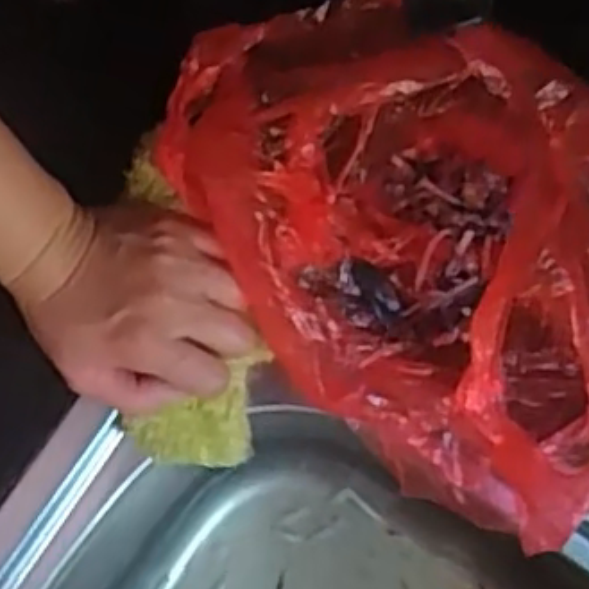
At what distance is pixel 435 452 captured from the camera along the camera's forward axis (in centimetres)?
47.9

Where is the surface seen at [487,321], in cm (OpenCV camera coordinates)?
(8.3, 1.1, 43.6)

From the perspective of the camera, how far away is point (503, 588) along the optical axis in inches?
25.53

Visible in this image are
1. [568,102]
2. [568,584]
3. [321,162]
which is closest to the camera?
[568,102]

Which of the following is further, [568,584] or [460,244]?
[568,584]

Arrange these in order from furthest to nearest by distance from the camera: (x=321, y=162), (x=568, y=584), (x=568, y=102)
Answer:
(x=568, y=584) → (x=321, y=162) → (x=568, y=102)

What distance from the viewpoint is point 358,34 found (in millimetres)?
455

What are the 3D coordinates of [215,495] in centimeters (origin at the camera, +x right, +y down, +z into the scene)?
(-5.0, 12.6, 66.2)

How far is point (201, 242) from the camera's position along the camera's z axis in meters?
0.480

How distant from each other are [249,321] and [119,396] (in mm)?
71

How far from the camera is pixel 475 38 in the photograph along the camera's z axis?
43.1cm

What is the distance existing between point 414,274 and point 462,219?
0.129 ft

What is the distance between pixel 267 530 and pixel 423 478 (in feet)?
0.620

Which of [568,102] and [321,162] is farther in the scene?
[321,162]

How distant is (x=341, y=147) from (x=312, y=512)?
270 millimetres

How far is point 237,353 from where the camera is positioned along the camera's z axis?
488 millimetres

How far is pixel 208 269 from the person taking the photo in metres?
0.475

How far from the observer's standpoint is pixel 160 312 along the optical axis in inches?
18.07

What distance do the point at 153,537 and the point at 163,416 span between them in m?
0.184

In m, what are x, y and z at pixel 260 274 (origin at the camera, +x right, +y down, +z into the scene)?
(-0.015, -0.009, 0.456)

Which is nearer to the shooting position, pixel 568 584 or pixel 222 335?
pixel 222 335

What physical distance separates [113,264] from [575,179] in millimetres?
212

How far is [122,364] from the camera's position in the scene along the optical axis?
0.467 metres
